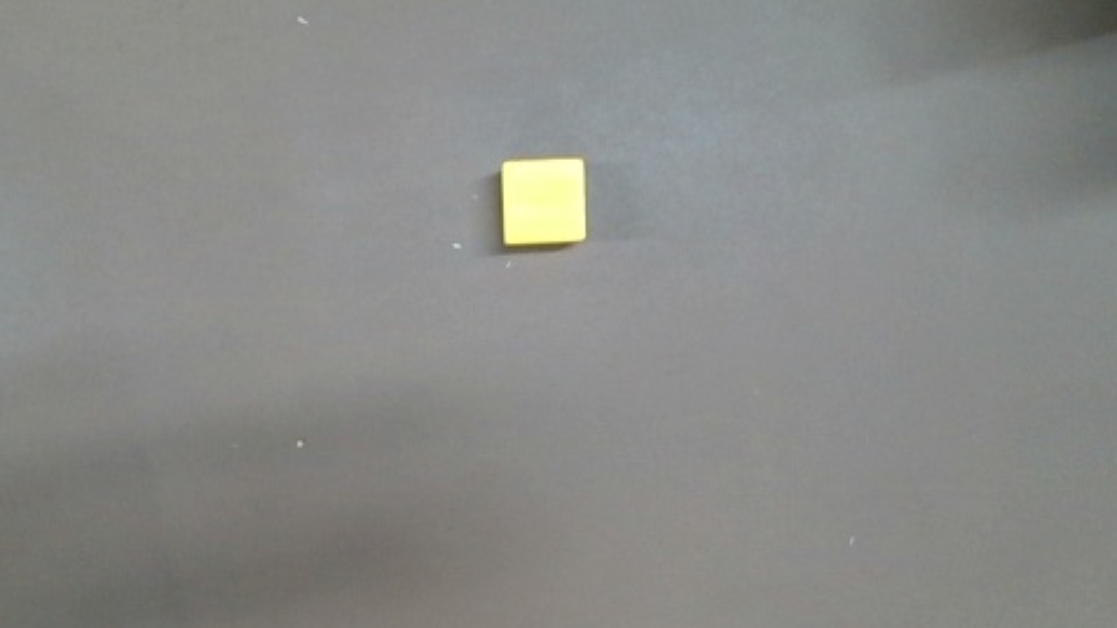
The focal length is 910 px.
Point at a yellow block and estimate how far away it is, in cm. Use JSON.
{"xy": [542, 188], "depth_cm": 55.7}
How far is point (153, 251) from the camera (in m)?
0.604
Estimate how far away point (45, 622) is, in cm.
65.7
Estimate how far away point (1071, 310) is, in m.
0.595
